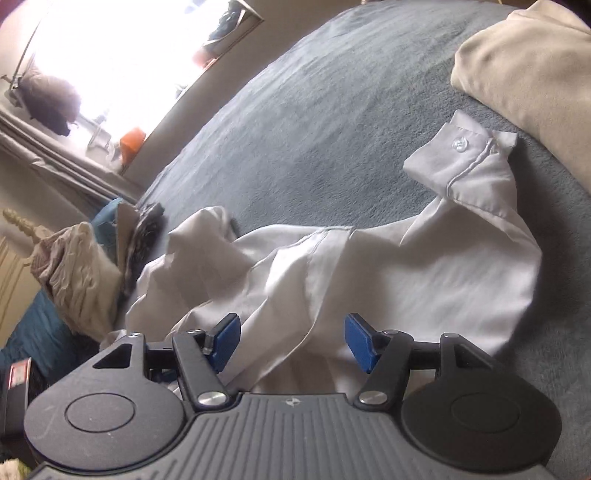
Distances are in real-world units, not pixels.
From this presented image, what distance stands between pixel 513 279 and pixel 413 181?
0.12m

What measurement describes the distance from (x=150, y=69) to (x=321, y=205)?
7.681 ft

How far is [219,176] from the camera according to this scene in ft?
1.65

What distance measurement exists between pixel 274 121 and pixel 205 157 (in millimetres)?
268

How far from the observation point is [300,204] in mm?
290

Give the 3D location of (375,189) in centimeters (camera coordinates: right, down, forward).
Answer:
(7.1, -5.7, 23.1)

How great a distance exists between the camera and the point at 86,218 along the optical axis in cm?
147.8

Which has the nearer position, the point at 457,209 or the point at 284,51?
the point at 457,209

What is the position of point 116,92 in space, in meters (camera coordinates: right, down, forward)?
(-1.543, -1.403, 1.706)

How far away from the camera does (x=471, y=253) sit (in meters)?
0.14

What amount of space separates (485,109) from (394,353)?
24.1 centimetres

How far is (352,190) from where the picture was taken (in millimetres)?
249

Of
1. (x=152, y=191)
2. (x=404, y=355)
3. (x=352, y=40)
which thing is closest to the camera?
(x=404, y=355)

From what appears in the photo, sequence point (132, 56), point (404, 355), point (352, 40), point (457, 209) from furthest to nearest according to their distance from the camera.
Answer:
point (132, 56), point (352, 40), point (457, 209), point (404, 355)

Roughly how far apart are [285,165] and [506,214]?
0.29 m

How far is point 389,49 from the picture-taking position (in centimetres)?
33.5

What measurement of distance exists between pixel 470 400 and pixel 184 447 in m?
0.07

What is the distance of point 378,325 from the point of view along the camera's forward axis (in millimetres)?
167

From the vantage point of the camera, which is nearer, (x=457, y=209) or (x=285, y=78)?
(x=457, y=209)

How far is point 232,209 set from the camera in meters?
0.40

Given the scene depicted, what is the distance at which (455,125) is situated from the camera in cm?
16.1

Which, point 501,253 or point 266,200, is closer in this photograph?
point 501,253

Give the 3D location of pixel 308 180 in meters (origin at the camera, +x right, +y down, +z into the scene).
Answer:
(0.015, -0.084, 0.302)
